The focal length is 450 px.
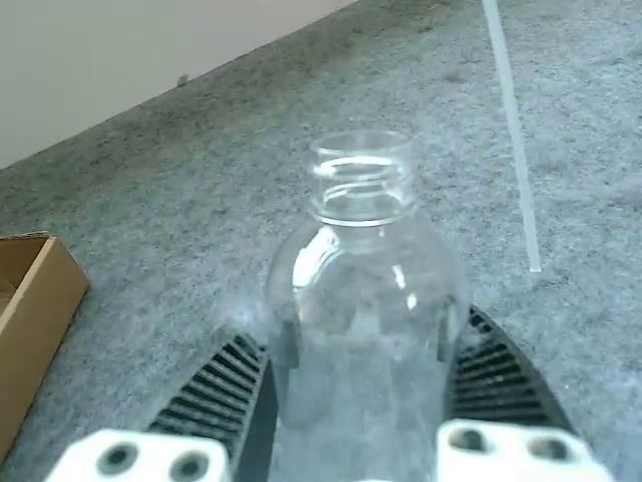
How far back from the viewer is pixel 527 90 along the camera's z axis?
356 millimetres

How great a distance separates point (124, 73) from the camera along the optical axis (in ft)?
1.386

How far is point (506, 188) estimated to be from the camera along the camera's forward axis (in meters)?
0.283

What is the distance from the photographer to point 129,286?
275 mm

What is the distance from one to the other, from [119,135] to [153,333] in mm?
232

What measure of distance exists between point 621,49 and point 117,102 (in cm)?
44.7

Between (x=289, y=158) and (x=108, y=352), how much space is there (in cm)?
18.0

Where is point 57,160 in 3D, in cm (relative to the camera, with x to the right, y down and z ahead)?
(-22.7, -6.9, 39.3)

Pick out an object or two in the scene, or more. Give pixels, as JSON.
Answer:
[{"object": "clear uncapped plastic bottle", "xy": [366, 291]}]

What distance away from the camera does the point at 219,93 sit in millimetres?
430

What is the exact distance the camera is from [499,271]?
0.240 m

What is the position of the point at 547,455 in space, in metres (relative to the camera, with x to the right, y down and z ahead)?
(0.037, 0.035, 0.075)

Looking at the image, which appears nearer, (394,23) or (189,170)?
(189,170)

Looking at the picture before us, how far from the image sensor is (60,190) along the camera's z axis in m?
0.360

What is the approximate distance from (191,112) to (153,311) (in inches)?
8.75

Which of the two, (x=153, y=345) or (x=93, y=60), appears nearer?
(x=153, y=345)

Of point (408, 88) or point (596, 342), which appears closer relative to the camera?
point (596, 342)

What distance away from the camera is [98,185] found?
35.6 cm
